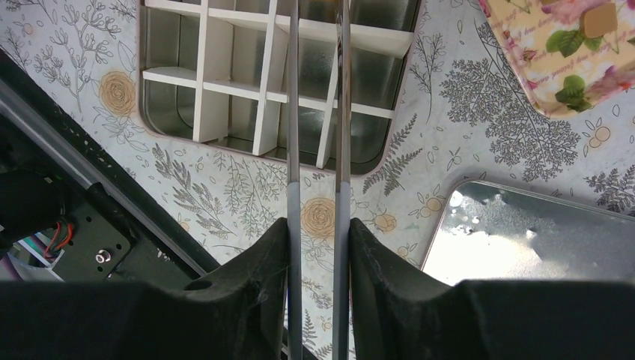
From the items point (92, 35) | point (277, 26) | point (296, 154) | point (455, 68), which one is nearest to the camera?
point (296, 154)

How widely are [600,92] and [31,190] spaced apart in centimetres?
47.0

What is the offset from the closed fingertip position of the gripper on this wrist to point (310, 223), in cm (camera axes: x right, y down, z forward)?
(-0.9, 1.8, 14.9)

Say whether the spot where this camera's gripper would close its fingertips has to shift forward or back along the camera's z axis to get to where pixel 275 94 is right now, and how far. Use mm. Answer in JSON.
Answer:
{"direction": "forward", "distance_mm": 68}

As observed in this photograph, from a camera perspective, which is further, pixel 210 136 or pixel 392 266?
pixel 210 136

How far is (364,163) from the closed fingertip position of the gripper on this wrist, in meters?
0.126

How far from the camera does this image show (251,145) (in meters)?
0.263

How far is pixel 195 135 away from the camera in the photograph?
0.232 meters

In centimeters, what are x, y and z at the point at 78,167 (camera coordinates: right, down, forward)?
(-24.6, -1.6, 32.5)

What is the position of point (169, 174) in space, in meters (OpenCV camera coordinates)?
(-0.143, -0.009, 0.306)

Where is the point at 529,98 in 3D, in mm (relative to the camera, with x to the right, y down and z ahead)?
(147, -60, 226)

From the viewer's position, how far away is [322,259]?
307mm

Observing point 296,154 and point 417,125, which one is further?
point 417,125

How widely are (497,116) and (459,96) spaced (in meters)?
0.033

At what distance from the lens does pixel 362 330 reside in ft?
0.271

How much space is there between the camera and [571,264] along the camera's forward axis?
272 millimetres

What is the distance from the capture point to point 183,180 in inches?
12.05

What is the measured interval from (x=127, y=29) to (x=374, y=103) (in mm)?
219

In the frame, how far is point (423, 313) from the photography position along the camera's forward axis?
0.043 m

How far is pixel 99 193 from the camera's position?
1.071 ft

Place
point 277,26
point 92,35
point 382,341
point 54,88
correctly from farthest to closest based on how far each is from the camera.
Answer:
1. point 54,88
2. point 92,35
3. point 277,26
4. point 382,341

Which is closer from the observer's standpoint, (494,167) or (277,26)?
(277,26)

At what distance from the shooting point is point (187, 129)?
10.50 inches

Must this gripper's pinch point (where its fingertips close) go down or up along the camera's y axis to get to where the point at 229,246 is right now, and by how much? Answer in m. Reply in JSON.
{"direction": "down", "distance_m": 0.043}

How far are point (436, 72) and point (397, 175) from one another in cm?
8.6

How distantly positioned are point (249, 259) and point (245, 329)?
0.037 meters

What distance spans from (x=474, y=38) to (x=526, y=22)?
35mm
